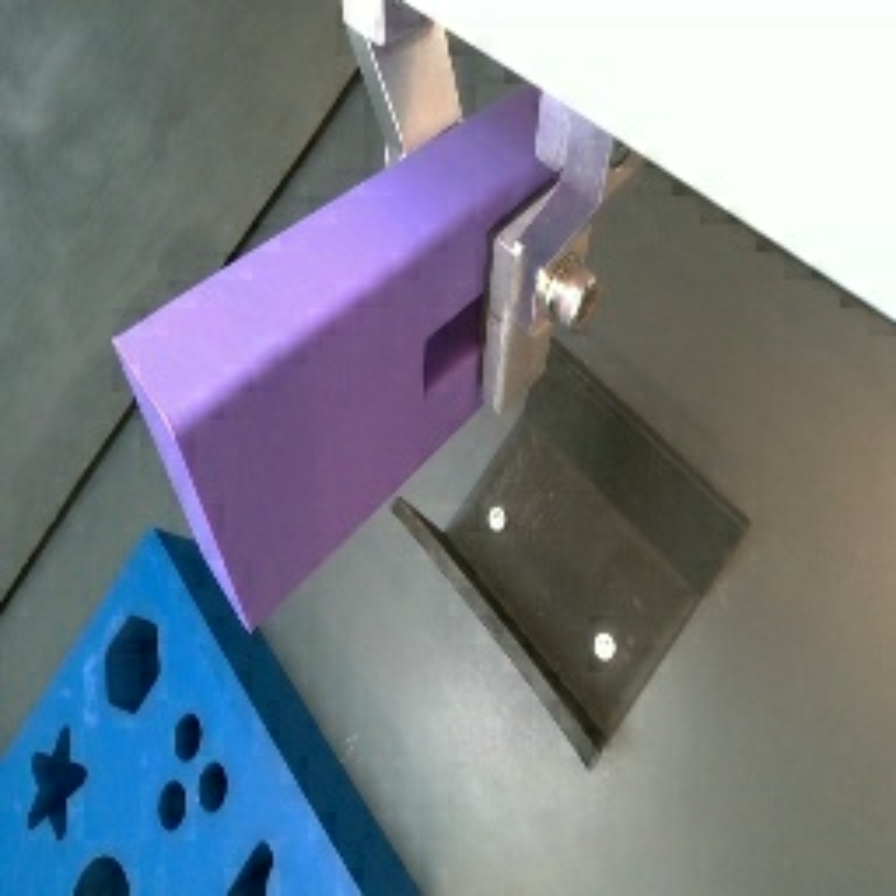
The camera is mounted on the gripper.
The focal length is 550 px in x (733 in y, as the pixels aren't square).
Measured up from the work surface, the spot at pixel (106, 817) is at 2.0 inches.
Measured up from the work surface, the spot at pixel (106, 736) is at 2.0 inches.
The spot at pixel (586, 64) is 9.7 inches above the work surface.
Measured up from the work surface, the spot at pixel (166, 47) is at 3.3 inches.
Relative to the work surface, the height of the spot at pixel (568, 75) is 9.6 inches.
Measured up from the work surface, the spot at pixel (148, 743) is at 2.0 inches.
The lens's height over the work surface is 12.1 inches.
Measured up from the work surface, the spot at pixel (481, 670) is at 0.0 inches.
